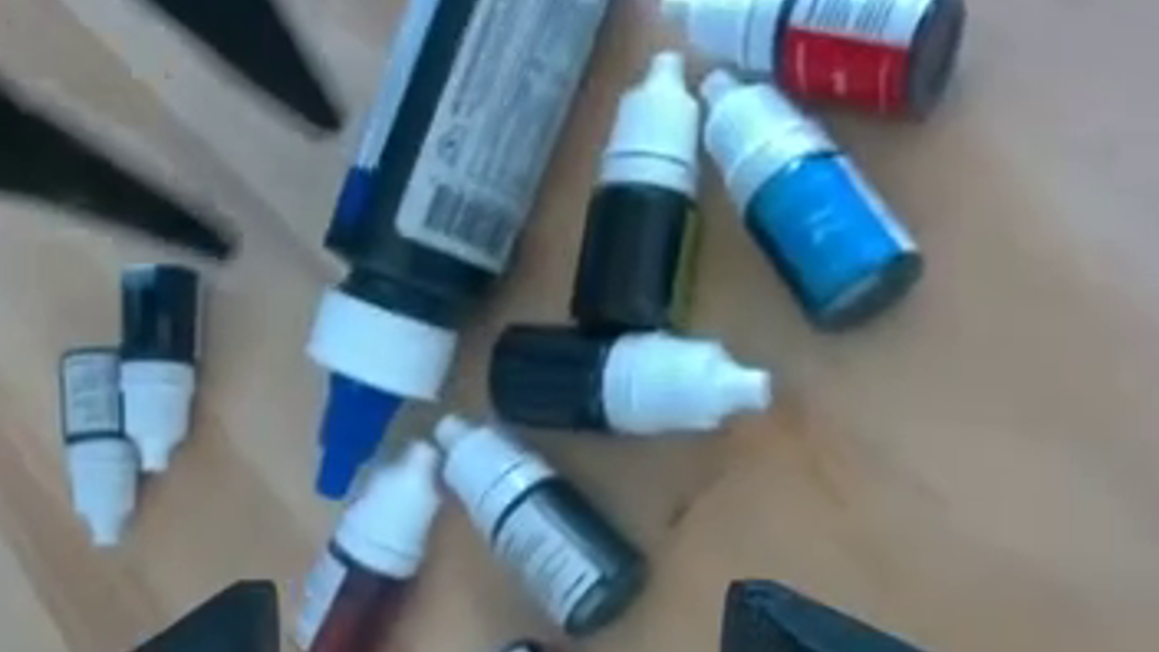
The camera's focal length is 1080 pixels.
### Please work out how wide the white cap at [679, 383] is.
15 millimetres

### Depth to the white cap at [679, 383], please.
176 millimetres

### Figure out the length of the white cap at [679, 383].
27 millimetres

